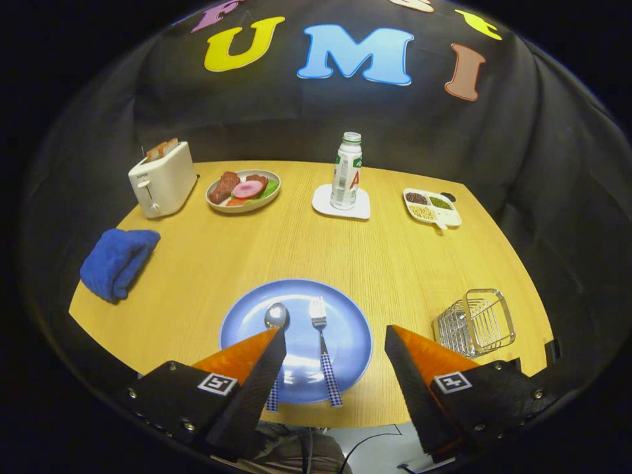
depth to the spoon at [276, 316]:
28.2 cm
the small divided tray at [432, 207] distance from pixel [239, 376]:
59.9 cm
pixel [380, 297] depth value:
32.8 cm
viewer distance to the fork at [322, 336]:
26.7 cm
